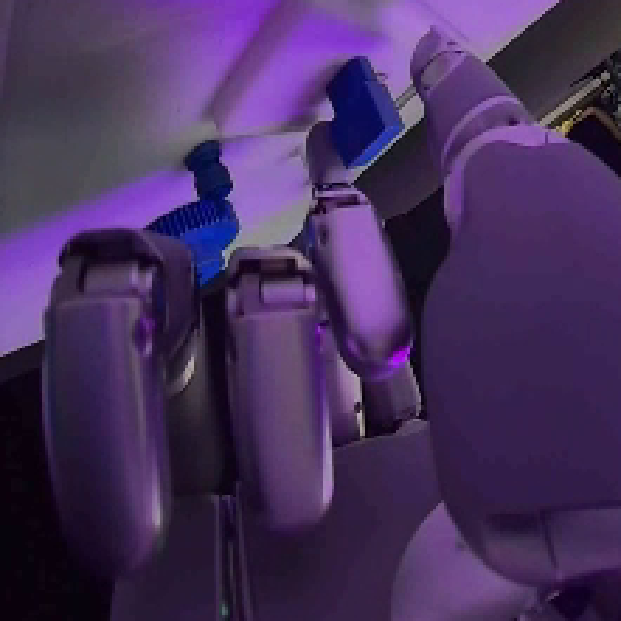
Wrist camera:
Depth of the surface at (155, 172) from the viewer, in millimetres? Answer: ~131 mm
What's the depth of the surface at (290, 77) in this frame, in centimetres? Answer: ~10.9 cm
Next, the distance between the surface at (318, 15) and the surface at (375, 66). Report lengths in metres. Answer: ~0.044 m
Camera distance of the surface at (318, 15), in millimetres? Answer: ~89 mm
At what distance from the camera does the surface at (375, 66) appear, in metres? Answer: ~0.126 m
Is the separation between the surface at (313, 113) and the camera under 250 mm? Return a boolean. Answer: true
